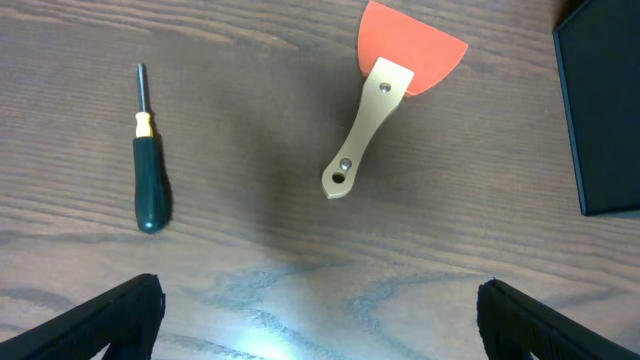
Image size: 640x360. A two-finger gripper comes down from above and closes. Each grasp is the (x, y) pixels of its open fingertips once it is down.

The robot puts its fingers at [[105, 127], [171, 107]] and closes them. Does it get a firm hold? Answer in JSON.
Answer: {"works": false, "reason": "off_balance"}

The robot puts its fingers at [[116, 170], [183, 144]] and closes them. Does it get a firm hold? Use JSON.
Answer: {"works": true}

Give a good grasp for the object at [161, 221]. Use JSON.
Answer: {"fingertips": [[127, 175], [177, 168]]}

